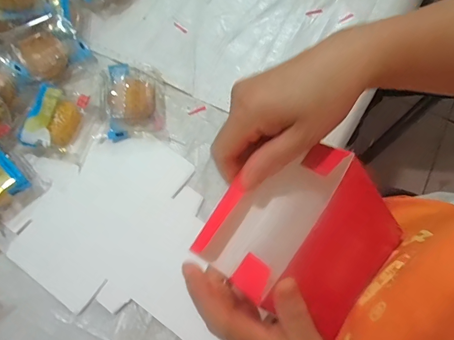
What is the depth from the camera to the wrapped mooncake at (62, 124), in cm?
48.4
